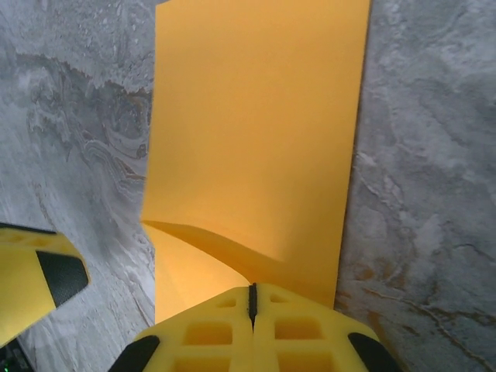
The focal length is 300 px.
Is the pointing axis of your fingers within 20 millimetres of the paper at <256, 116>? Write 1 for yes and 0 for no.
0
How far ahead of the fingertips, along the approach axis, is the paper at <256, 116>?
roughly 33 millimetres
